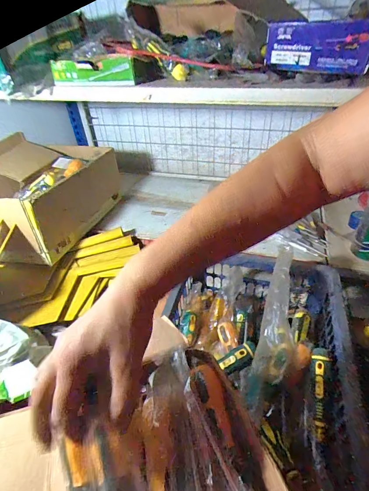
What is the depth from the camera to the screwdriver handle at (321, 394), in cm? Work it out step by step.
Edge pixels: (324, 348), (316, 441)
Real span across the line of sight ≈ 14.6 cm
Span in the image = √((324 − 316)² + (441 − 348)²) = 93 px
Focal length ≈ 290 px
Distance from the camera = focal length × real span ÷ span in the image = 290 × 14.6 ÷ 93 = 45.5 cm
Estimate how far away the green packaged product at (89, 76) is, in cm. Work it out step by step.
Edge pixels: (51, 70), (134, 70)
Real span across the line of sight ≈ 16.4 cm
Span in the image = 134 − 51 = 83 px
Distance from the camera = focal length × real span ÷ span in the image = 290 × 16.4 ÷ 83 = 57.3 cm
